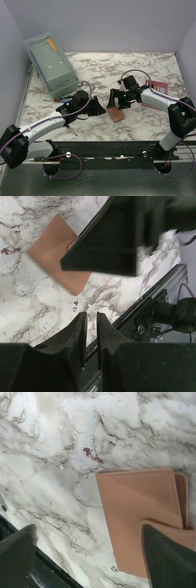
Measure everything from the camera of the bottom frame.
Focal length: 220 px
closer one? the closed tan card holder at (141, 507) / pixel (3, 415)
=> The closed tan card holder at (141, 507).
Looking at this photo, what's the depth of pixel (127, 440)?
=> 183 mm.
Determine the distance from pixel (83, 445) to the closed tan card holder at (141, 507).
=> 83 mm.
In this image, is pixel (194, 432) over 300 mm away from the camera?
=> No.
